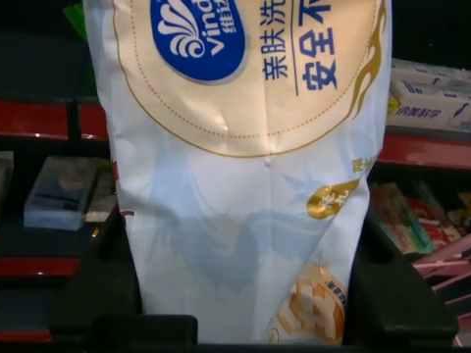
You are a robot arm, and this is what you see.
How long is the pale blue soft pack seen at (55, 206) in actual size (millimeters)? It's about 170 mm long.
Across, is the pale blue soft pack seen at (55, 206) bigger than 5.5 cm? yes
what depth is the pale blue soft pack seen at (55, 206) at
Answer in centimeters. Somewhere near 68.1 cm.
